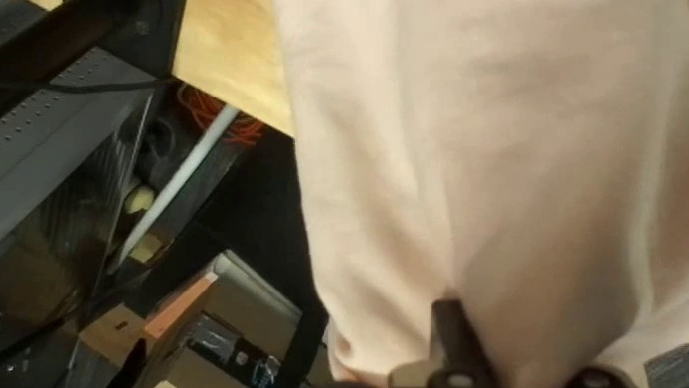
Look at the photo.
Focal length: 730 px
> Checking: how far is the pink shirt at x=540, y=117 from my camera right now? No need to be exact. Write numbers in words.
Fourteen centimetres
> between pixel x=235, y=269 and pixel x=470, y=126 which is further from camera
Pixel x=235, y=269
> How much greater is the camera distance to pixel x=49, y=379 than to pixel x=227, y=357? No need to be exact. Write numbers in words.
One hundred one centimetres
